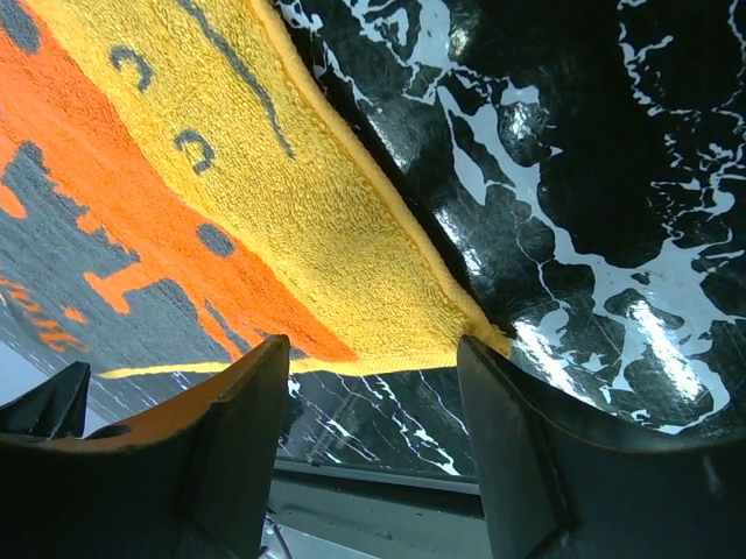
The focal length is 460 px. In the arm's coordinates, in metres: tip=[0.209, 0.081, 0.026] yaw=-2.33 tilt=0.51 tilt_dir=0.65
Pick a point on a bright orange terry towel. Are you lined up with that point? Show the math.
Bright orange terry towel: at (177, 117)
Spot straight below the gripper: (392, 313)
Error right in the image ~ -0.076 m
Error up in the image ~ 0.056 m
Image right, in the arm's axes = (cos(yaw), sin(yaw)) = (cos(-2.33), sin(-2.33)) = (-0.688, -0.725)
Image up, in the arm's axes = (-sin(yaw), cos(yaw)) = (0.725, -0.688)
Move = error right * image right + error up * image up = -0.076 * (-0.688, -0.725) + 0.056 * (0.725, -0.688) = (0.093, 0.017) m
New position = tip + move = (0.209, 0.081) + (0.093, 0.017) = (0.302, 0.098) m
Distance to move = sqrt(0.093**2 + 0.017**2) = 0.095 m
Lined up (within 0.02 m)? 0.095 >= 0.02, so no
